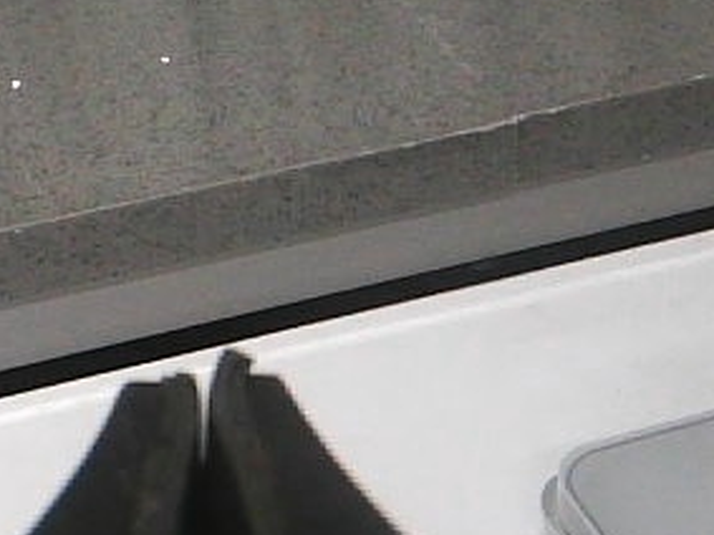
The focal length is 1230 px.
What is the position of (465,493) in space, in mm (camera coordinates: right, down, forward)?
(44, 94, 539)

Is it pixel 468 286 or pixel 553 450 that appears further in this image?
pixel 468 286

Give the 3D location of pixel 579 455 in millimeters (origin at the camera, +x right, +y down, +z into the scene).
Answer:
(85, 72, 505)

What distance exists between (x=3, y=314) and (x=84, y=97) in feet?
0.46

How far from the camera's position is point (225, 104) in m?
0.64

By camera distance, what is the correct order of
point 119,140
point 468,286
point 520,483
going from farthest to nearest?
point 468,286 → point 119,140 → point 520,483

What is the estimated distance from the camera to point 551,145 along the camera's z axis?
62.3 centimetres

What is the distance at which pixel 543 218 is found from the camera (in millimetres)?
659

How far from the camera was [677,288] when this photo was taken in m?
0.65

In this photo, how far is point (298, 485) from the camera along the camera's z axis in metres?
0.10

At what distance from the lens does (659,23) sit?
690mm

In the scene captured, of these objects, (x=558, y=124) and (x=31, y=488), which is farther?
(x=558, y=124)

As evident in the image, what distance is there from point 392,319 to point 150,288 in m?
0.13

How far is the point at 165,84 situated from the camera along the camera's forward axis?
66.5 centimetres

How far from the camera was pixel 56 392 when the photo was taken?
0.60 m

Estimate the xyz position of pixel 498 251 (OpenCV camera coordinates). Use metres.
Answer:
(0.073, -0.009, 0.661)

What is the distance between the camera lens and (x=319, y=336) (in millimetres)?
632

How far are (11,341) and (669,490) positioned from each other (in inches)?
11.86

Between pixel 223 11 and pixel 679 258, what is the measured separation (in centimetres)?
29.8

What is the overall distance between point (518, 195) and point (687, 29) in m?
0.14

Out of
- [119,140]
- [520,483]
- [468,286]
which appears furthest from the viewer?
[468,286]

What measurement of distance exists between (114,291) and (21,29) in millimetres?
239

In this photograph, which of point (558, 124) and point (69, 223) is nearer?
point (69, 223)
